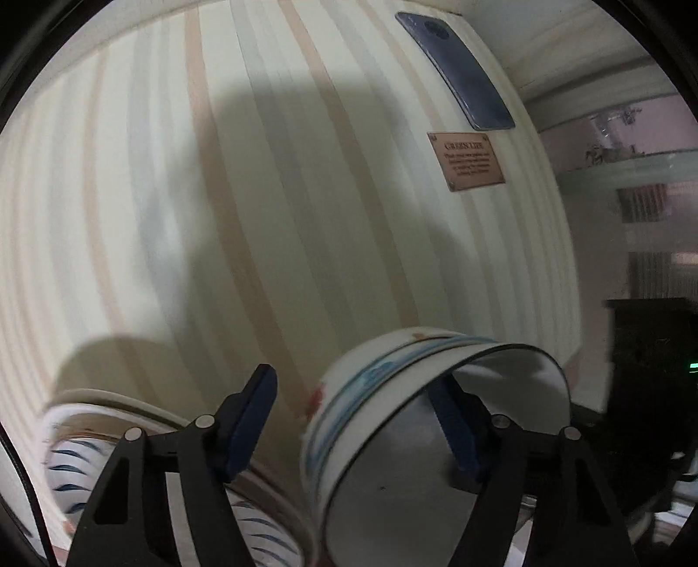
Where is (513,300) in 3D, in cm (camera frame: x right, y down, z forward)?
(13.6, 0.3, 19.4)

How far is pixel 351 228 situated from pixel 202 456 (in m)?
0.127

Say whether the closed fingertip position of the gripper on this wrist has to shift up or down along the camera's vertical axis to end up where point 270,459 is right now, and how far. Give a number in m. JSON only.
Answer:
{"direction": "down", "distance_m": 0.064}

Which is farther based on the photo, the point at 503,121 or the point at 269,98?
the point at 503,121

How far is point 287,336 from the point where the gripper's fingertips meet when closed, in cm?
3.6

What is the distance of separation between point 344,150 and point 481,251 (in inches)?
4.65

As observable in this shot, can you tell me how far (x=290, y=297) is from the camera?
135 mm

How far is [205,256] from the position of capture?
0.118 meters

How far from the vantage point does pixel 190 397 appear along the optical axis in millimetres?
119

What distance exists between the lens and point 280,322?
0.134 m

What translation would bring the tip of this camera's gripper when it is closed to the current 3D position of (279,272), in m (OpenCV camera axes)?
(-0.036, -0.047, 0.001)

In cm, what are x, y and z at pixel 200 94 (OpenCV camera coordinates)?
(-8.8, -11.9, 10.5)

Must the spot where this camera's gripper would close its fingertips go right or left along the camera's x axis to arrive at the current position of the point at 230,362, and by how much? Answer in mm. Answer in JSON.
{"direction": "left", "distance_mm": 62}

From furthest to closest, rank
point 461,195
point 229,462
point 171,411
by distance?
point 461,195
point 171,411
point 229,462

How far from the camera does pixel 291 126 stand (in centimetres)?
12.6

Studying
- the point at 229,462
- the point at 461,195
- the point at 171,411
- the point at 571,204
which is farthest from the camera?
the point at 571,204

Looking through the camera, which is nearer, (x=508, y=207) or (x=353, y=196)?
(x=353, y=196)

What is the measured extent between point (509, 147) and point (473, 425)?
0.785ft

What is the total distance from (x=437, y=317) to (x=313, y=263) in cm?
8.7

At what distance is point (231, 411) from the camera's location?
0.077 meters

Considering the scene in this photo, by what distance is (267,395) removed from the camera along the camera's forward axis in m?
0.098

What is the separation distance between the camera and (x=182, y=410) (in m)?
0.117

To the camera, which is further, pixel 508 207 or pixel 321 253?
pixel 508 207

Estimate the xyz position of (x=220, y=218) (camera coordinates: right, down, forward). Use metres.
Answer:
(-0.065, -0.039, 0.119)

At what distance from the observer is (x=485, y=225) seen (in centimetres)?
17.8

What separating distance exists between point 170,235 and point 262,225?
0.049 meters
